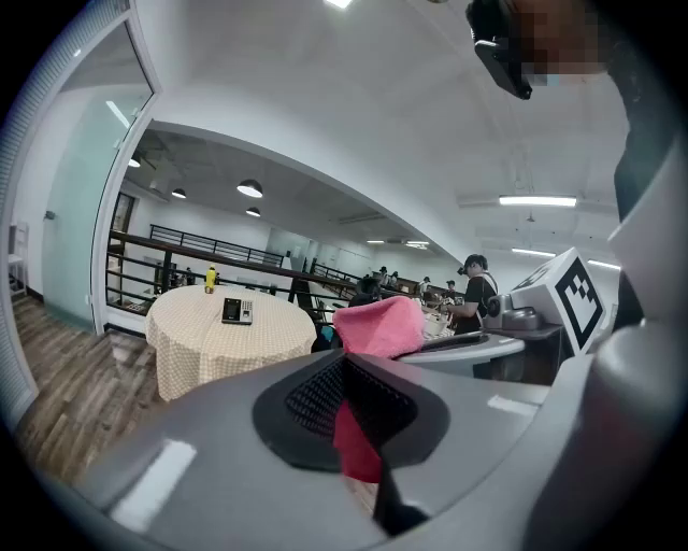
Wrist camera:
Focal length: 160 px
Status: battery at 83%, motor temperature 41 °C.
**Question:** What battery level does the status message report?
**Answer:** The battery level is 83%.

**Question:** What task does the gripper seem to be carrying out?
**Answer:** It seems to be picking up or moving a pink cloth.

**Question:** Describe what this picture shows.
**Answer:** A fisheye view from a gripper shows a pink cloth at its jaws, a round table with a checked cover, and people working beyond in a bright room with railings.

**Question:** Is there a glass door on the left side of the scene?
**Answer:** Yes, there is.

**Question:** Any idea how far point 457,241 is from the yellow bottle at 210,279 (centimetres)?
**Answer:** 504 centimeters.

**Question:** Please estimate how far point 406,181 lies from the cream checked cover at 203,344. In centimetres, please.
**Answer:** 328 centimeters.

